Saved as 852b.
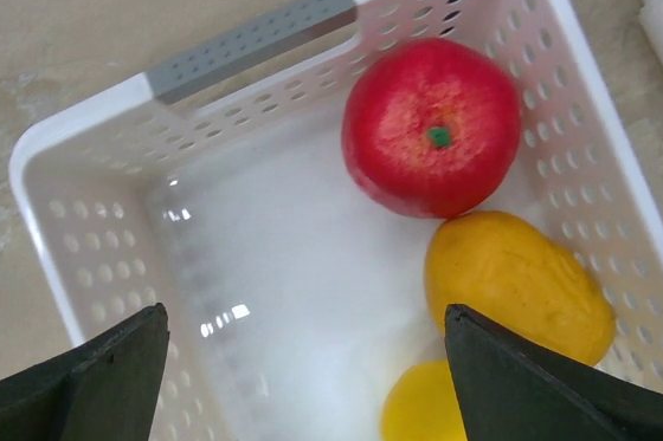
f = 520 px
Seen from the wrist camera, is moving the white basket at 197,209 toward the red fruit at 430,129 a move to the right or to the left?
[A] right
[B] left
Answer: [A]
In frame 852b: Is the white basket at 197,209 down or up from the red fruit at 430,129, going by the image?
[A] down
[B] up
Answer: [A]
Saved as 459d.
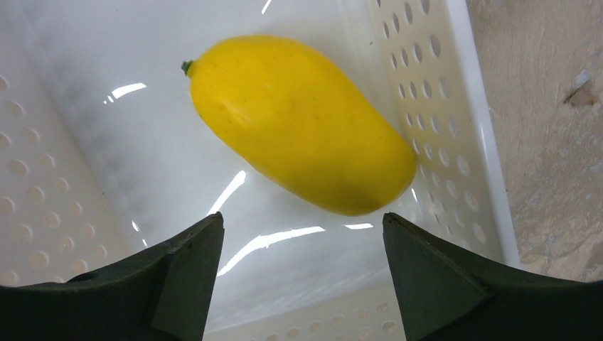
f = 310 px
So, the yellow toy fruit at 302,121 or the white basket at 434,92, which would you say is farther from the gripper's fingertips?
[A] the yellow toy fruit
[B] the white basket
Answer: [B]
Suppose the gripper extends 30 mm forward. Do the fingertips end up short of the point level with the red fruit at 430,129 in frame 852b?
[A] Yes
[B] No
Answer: [A]
